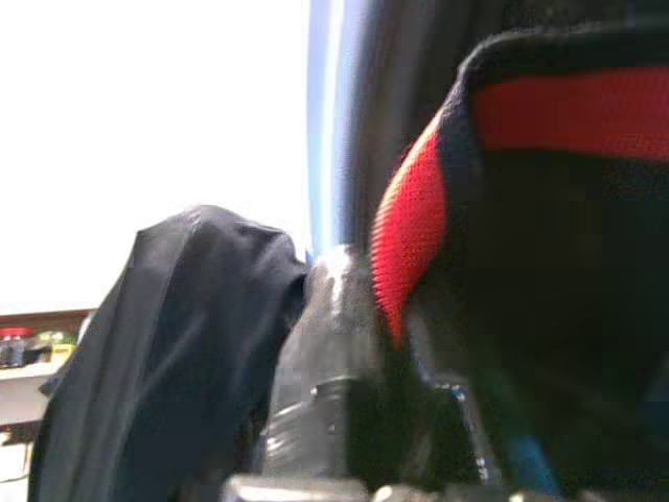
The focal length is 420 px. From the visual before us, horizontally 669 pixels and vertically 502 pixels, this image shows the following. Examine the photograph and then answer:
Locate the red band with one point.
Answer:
(439, 209)

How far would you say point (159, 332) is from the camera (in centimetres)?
33.7

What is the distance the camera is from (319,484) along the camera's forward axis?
6.8 cm

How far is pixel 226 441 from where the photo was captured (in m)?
0.307

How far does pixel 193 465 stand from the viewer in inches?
11.65

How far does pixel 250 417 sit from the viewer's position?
316 millimetres
